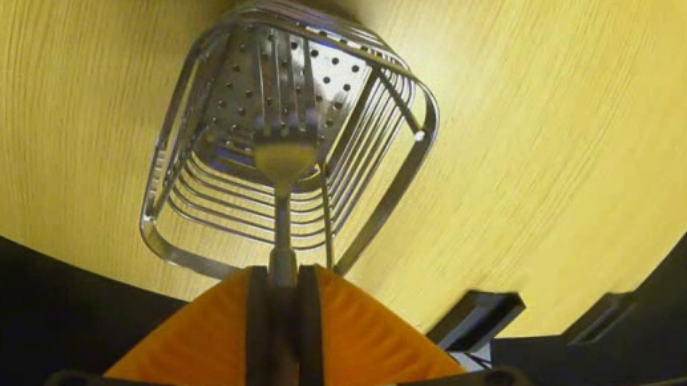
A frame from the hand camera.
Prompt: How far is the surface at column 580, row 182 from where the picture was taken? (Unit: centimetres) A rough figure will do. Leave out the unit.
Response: 26

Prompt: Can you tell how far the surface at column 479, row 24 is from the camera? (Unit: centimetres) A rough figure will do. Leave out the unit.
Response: 19

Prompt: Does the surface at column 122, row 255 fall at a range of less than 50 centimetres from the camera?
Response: yes

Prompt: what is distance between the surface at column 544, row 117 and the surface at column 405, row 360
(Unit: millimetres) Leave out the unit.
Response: 187

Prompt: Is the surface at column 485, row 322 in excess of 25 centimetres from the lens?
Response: yes

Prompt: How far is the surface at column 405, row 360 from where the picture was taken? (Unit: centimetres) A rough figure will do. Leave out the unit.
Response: 10

